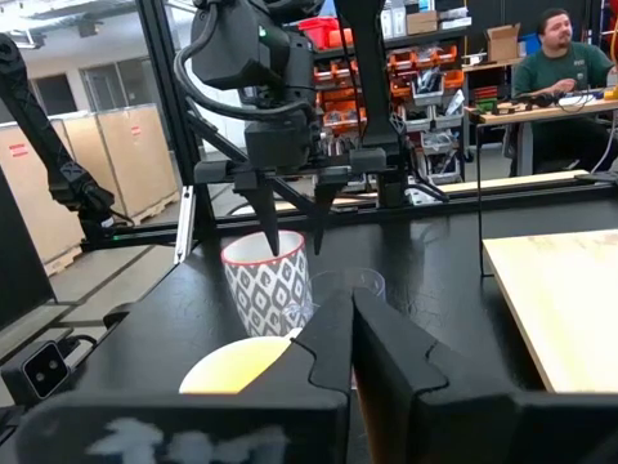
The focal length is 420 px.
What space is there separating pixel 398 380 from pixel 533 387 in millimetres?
291

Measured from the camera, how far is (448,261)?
50.5 cm

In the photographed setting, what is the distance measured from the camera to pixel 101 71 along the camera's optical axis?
3.38 metres

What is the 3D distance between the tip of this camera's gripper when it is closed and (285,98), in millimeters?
278

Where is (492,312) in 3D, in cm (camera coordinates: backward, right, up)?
(-39.7, 17.1, -7.5)

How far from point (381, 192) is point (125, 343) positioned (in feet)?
1.33

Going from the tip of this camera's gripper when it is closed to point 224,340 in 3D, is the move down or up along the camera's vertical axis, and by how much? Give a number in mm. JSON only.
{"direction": "down", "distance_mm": 91}

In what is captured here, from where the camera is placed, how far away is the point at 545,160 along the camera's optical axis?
1.92 metres

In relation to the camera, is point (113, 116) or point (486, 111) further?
point (113, 116)

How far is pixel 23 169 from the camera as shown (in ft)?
8.12

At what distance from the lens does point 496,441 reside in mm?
39

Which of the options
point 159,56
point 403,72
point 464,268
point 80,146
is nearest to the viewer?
point 464,268

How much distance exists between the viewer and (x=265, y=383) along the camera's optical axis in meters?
0.06

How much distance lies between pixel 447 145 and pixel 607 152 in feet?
2.72

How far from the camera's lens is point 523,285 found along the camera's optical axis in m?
0.36

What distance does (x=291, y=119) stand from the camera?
345 millimetres

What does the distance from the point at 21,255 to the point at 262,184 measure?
240.4 centimetres

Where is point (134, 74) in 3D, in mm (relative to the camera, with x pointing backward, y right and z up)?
(-3411, -1393, 1259)

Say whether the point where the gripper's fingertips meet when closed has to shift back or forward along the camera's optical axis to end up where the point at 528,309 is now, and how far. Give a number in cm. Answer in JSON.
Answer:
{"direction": "forward", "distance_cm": 22.0}

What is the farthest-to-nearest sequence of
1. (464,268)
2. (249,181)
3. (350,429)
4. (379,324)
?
1. (464,268)
2. (249,181)
3. (350,429)
4. (379,324)

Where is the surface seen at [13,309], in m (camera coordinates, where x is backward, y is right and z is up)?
(-2.215, -1.542, -0.407)

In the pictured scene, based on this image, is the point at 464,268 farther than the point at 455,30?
No

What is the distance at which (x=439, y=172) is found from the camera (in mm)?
1594

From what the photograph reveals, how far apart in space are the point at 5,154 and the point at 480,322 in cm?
278.6

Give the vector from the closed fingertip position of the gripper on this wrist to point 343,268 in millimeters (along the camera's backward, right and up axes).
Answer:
(-423, 31, -26)

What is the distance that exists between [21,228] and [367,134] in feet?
7.66

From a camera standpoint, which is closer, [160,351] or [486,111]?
[160,351]
